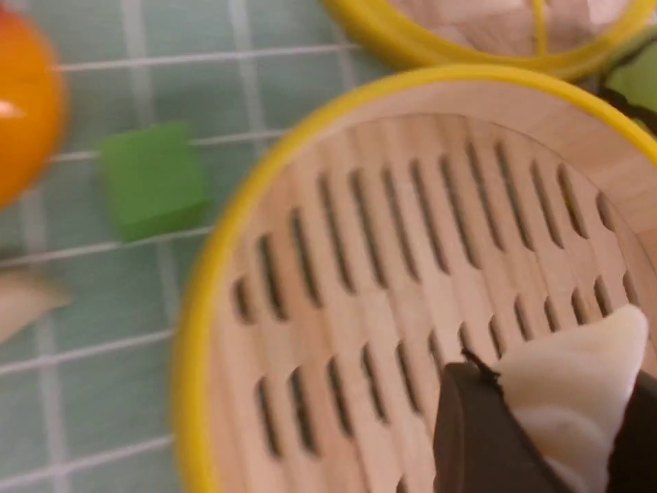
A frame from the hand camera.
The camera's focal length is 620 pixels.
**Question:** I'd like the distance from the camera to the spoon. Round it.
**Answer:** I can't find the spoon in this picture.

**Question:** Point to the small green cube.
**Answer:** (154, 179)

